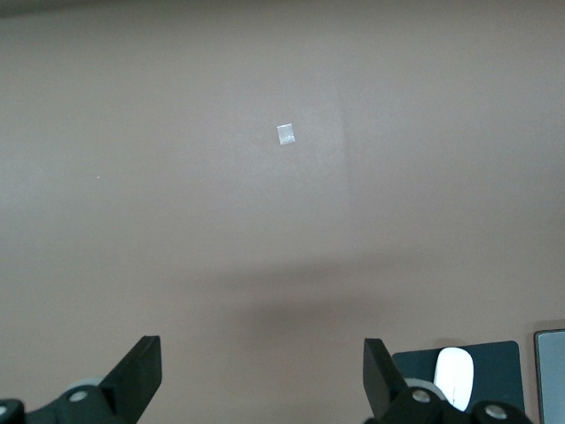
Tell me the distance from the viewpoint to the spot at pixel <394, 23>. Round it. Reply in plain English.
About 53 cm from the camera.
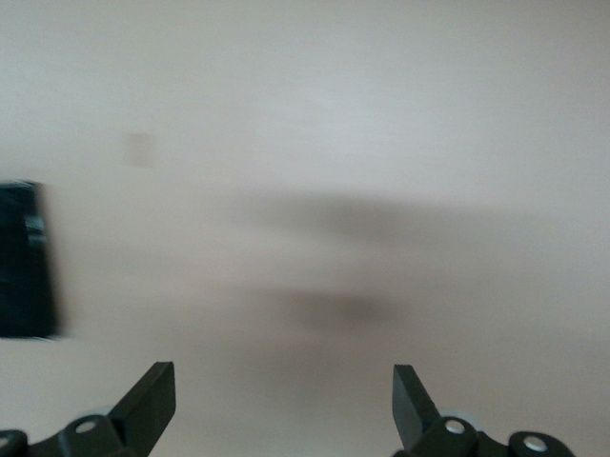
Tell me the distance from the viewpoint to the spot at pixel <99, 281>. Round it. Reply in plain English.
About 36 cm from the camera.
